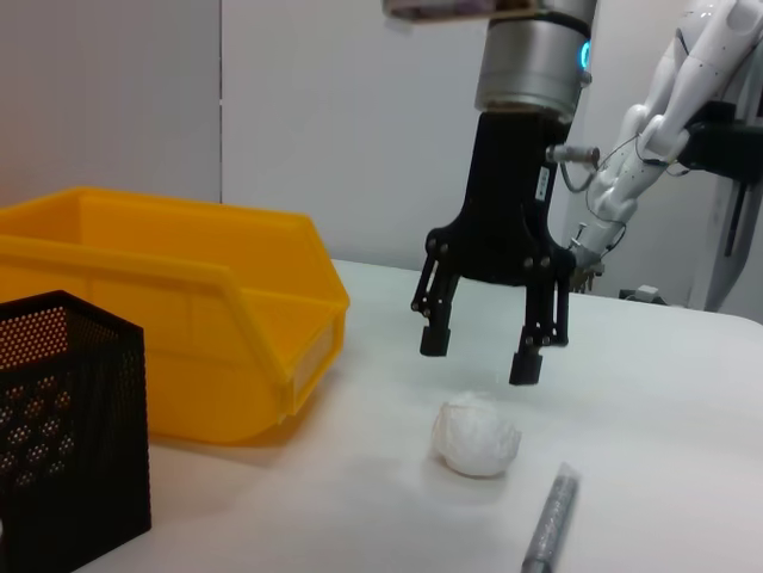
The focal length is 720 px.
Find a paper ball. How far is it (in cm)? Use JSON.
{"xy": [475, 436], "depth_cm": 41.5}
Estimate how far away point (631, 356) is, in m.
0.62
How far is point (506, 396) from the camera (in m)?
0.54
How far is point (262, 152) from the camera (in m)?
0.83
